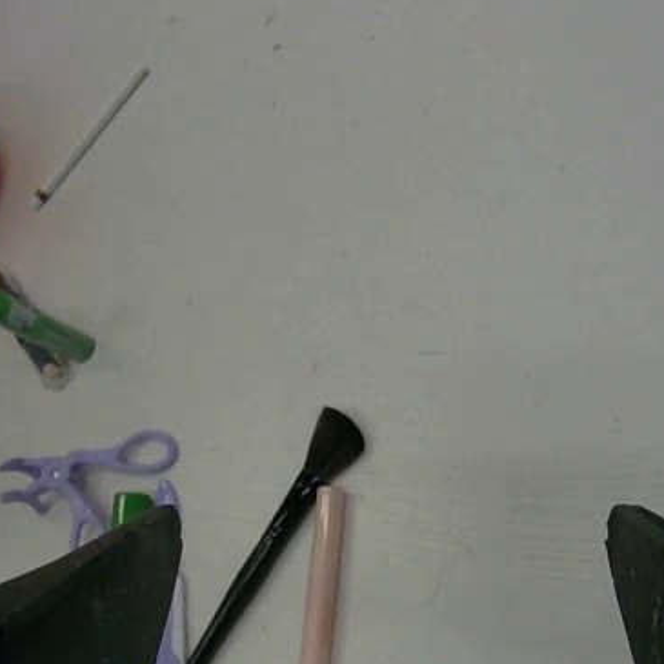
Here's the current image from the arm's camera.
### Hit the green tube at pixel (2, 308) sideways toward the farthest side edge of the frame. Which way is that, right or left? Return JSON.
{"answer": "right"}

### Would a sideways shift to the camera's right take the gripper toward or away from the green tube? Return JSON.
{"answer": "away from"}

